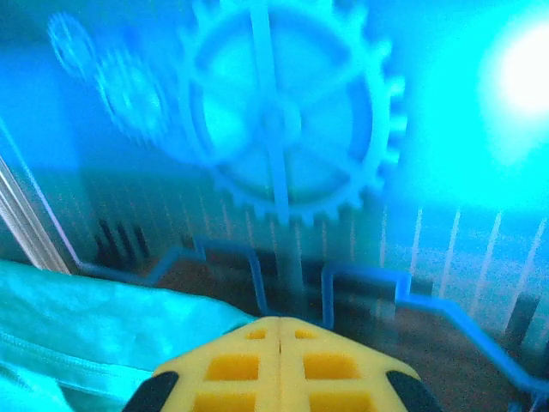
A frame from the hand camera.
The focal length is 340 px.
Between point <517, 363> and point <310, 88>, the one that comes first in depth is point <310, 88>.
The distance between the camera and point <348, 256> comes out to 44.5 cm.
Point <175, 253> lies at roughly 59.5 cm from the camera.
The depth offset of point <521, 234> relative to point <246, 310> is -25.8 cm.
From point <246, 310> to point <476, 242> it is 38.6 cm.
